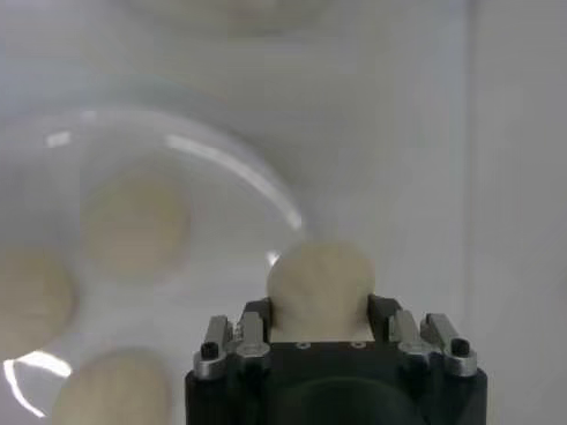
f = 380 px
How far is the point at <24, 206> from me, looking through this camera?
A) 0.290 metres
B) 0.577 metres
A)
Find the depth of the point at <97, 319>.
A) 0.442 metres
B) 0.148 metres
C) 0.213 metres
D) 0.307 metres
D)
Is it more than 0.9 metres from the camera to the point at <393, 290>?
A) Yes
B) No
B)
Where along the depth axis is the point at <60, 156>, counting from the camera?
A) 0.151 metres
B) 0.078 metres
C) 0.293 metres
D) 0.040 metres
C)
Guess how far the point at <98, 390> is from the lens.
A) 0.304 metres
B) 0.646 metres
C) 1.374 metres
A)
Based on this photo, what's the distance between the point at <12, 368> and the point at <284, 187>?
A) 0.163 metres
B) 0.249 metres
B)
